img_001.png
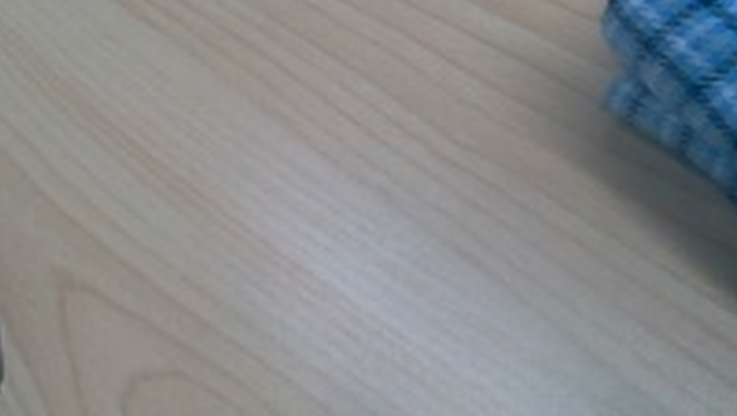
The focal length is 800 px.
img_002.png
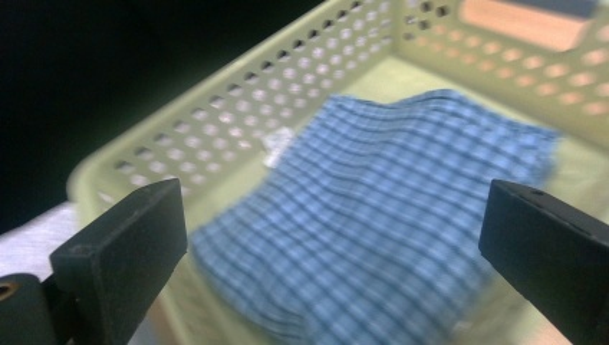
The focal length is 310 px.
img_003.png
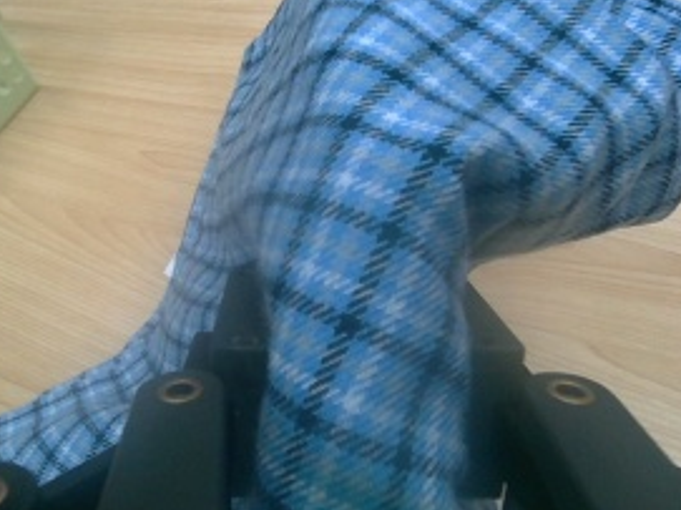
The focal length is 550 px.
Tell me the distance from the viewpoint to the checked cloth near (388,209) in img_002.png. 0.171 meters from the camera.
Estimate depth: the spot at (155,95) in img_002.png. Approximately 0.845 meters.
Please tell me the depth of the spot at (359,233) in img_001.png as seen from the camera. Depth: 0.151 meters.
